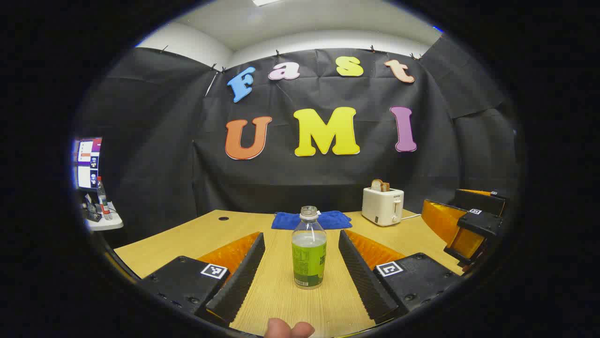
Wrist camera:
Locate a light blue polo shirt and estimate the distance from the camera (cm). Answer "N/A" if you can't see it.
N/A

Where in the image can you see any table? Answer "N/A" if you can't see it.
187,240

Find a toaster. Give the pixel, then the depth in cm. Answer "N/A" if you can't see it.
383,205, 48.8 centimeters

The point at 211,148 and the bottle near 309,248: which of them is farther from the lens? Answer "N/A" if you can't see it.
point at 211,148

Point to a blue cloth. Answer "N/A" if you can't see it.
334,220

